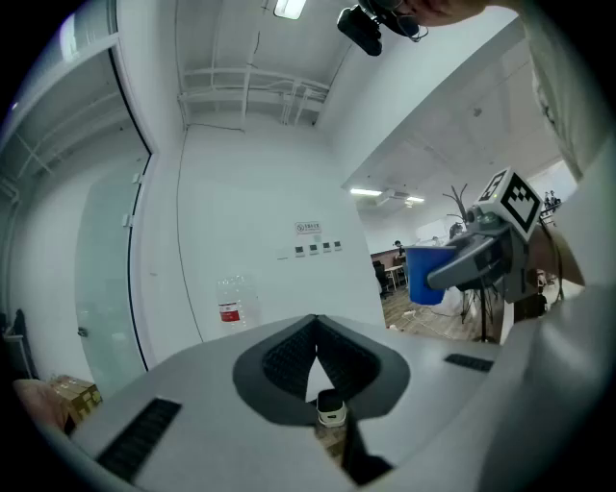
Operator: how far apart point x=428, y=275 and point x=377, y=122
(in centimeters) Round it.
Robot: around 155 cm
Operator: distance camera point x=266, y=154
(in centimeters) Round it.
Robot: around 140 cm
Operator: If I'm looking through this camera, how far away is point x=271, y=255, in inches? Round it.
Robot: around 46 in
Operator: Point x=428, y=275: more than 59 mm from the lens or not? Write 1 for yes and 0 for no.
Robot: 1
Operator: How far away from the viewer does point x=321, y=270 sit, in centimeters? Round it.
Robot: around 130 cm
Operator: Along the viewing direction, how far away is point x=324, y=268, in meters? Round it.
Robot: around 1.32 m
